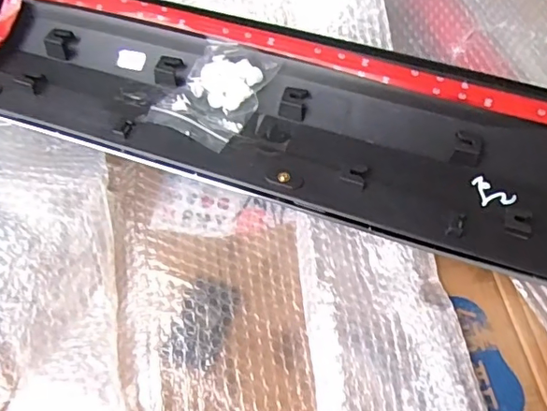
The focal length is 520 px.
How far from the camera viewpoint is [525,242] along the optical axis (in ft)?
1.358

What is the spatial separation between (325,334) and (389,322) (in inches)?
1.95

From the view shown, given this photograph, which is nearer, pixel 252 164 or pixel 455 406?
pixel 455 406

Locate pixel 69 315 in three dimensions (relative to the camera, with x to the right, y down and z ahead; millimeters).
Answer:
(-155, 84, 397)

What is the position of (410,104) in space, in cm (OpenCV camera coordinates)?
(11.9, -8.7, 45.0)

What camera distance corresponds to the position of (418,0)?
0.530 meters

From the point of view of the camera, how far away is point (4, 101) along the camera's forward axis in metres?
0.471

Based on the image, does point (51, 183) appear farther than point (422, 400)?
Yes

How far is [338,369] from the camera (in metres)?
0.383

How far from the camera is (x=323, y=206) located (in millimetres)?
425

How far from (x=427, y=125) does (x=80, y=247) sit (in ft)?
0.995

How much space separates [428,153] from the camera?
0.453 meters

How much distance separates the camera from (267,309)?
1.345 ft

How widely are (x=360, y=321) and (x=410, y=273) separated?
2.14 inches

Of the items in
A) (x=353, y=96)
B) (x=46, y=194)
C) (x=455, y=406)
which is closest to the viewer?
(x=455, y=406)

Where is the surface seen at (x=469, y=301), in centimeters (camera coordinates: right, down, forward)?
(16.4, 8.1, 43.7)

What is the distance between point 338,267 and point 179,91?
0.216 m

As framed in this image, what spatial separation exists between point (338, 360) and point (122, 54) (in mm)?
340

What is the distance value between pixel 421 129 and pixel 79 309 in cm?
31.6

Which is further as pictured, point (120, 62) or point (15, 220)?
point (120, 62)

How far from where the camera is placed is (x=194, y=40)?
1.588 ft

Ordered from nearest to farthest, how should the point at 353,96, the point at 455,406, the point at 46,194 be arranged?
the point at 455,406 < the point at 46,194 < the point at 353,96

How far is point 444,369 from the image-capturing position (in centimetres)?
38.1
